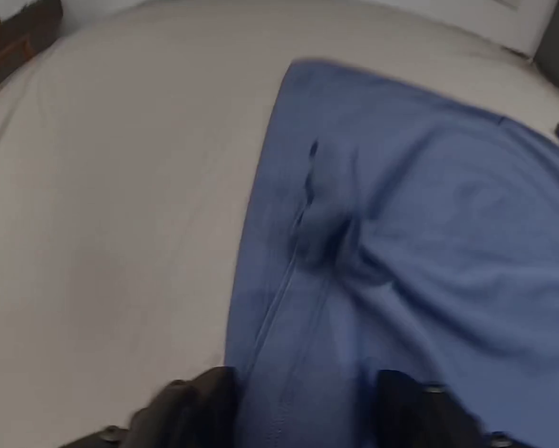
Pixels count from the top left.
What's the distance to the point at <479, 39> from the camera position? approx. 655 millimeters
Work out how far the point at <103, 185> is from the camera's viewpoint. approx. 182 millimeters
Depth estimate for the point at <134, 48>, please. approx. 389 millimeters
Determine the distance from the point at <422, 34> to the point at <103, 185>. approx. 707 millimeters
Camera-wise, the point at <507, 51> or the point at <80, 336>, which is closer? the point at <80, 336>
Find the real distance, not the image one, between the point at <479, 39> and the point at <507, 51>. approx. 164 millimeters
